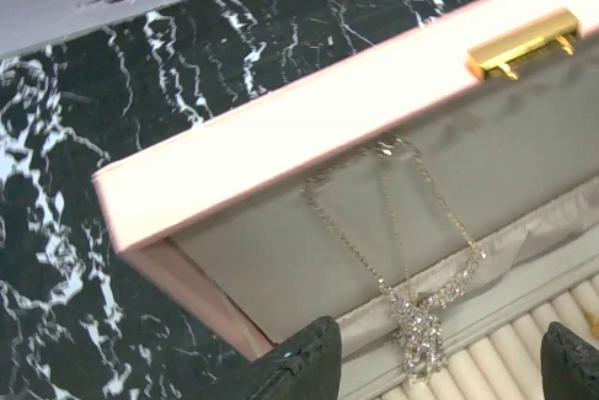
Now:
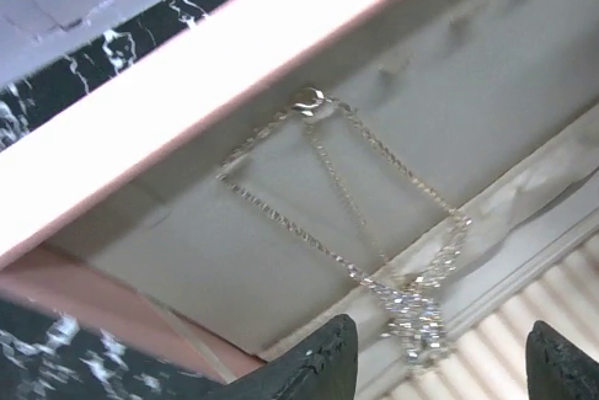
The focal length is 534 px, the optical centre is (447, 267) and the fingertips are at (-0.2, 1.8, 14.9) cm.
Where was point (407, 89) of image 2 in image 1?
[463, 141]
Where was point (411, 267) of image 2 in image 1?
[426, 287]
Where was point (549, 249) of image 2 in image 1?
[543, 288]
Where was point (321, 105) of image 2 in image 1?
[399, 147]
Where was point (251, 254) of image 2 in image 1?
[303, 256]
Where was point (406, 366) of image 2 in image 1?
[403, 373]
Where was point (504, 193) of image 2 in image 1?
[517, 235]
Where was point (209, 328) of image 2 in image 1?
[247, 313]
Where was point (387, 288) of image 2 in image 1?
[403, 302]
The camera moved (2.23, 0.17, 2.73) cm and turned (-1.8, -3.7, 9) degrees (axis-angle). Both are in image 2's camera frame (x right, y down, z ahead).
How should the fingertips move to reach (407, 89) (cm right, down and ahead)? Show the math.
In image 1: (463, 141)
Lens distortion: small
Corrected for the turn = (463, 141) rotated by (1.8, 3.7, -9) degrees = (476, 119)
Disparity in x = 476 - 407 = 69 px
Pixels from centre = 476 - 447 = 29 px
Depth = (focal length * move right - pixels from centre * move ahead) / disparity = (534 * 2.23 - 29 * 2.73) / 69 = (1190.82 - 79.17) / 69 = 1111.65 / 69 = 16.1 cm
Right of the camera = (x - centre x) * depth / focal length = (407 - 447) * 16.1 / 534 = -1.2 cm
Down from the camera = (y - centre y) * depth / focal length = (89 - 267) * 16.1 / 534 = -5.4 cm
From the fingertips = (right, down, depth) - fingertips = (-1.2, -5.4, 16.1) - (-0.2, 1.8, 14.9) = (-1.0, -7.2, 1.2) cm
Is that point where the fingertips would close? no
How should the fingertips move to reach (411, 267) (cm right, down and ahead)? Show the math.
In image 1: (426, 287)
Lens distortion: small
Corrected for the turn = (426, 287) rotated by (1.8, 3.7, -9) degrees = (462, 271)
Disparity in x = 462 - 411 = 51 px
Pixels from centre = 462 - 447 = 15 px
Depth = (focal length * move right - pixels from centre * move ahead) / disparity = (534 * 2.23 - 15 * 2.73) / 51 = (1190.82 - 40.95) / 51 = 1149.87 / 51 = 22.5 cm
Right of the camera = (x - centre x) * depth / focal length = (411 - 447) * 22.5 / 534 = -1.5 cm
Down from the camera = (y - centre y) * depth / focal length = (267 - 267) * 22.5 / 534 = 0.0 cm
From the fingertips = (right, down, depth) - fingertips = (-1.5, 0.0, 22.5) - (-0.2, 1.8, 14.9) = (-1.3, -1.8, 7.6) cm
Is that point where the fingertips would close? no
